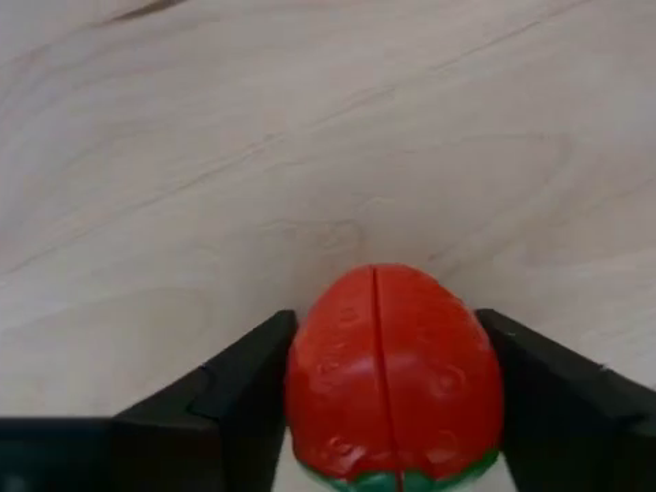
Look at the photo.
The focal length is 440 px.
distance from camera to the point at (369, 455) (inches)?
2.8 in
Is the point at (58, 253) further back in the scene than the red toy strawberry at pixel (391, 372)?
yes
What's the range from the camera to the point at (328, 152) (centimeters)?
10.4 cm
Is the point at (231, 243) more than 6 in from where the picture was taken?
no
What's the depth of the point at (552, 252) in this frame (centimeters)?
10.5 cm
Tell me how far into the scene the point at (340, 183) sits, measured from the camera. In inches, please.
4.1 in
